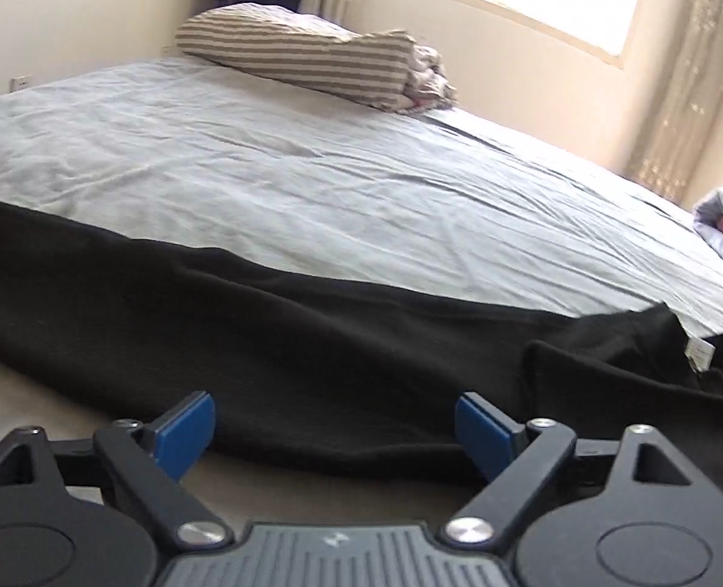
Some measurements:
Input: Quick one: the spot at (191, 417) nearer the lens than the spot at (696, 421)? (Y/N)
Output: Y.
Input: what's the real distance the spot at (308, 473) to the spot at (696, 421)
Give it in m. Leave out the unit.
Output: 0.30
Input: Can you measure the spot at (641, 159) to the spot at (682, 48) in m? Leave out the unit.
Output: 0.69
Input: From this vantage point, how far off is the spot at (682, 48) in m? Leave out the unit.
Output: 1.67
